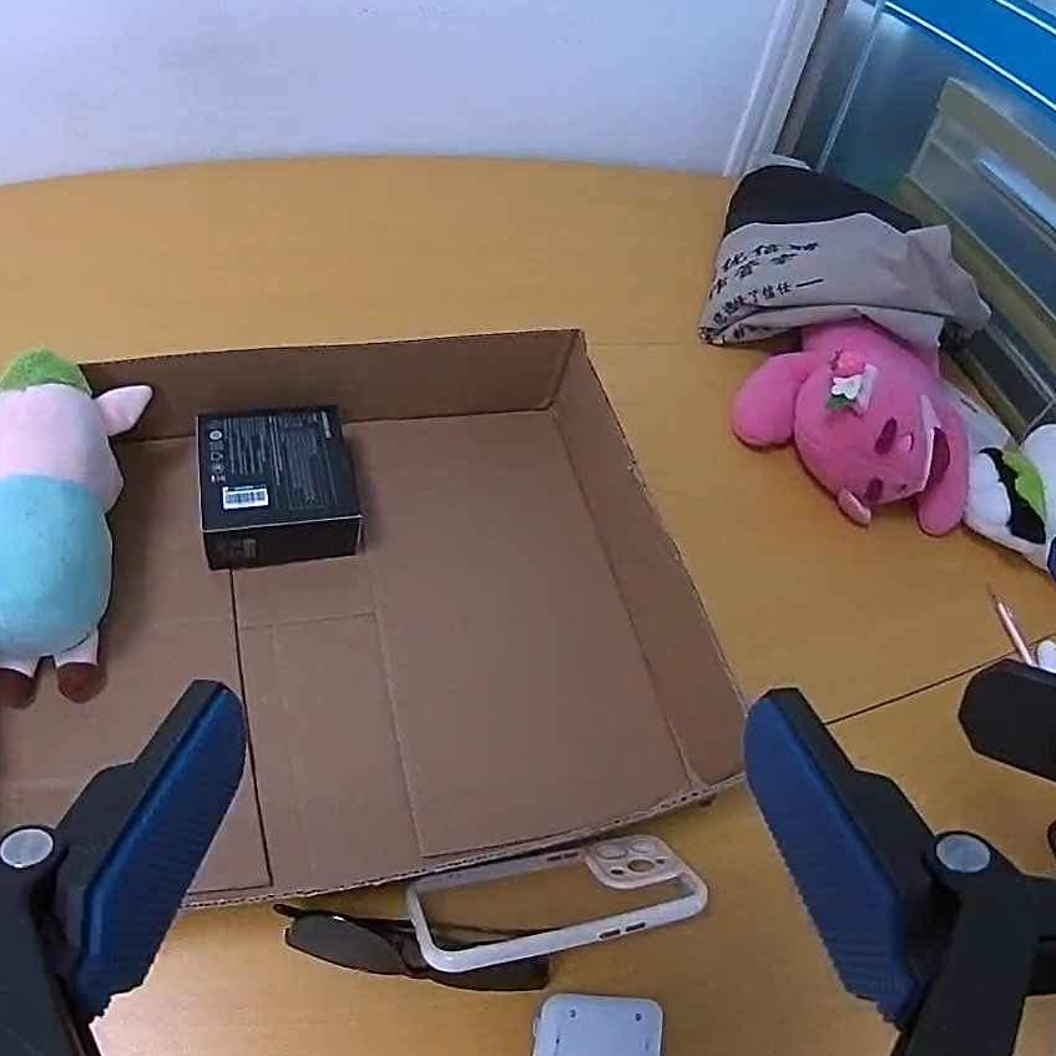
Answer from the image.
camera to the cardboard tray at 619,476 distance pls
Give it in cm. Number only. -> 49.1
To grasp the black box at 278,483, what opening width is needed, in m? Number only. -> 0.098
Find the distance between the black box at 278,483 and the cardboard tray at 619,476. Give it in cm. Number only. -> 21.5
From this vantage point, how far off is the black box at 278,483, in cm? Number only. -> 45.5
